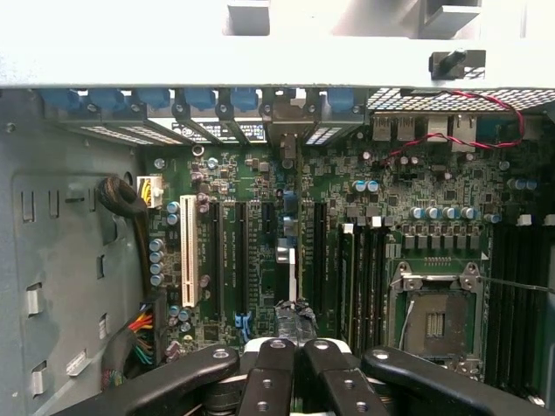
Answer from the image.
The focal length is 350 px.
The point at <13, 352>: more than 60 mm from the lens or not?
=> yes
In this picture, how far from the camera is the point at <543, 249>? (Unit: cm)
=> 27.2 cm
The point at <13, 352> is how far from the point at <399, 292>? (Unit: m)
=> 0.248 m
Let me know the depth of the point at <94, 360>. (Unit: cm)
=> 20.5 cm
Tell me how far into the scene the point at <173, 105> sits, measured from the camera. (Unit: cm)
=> 15.8 cm
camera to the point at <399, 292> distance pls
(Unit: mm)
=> 275 mm
